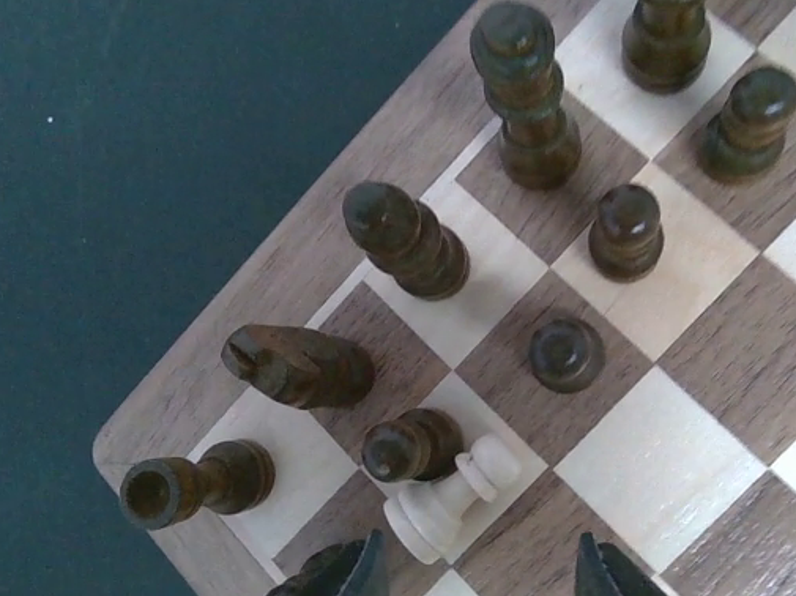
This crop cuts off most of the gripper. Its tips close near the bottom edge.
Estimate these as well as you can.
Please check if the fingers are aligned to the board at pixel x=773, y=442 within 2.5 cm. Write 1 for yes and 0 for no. 0
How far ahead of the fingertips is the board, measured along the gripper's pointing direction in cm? 3.1 cm
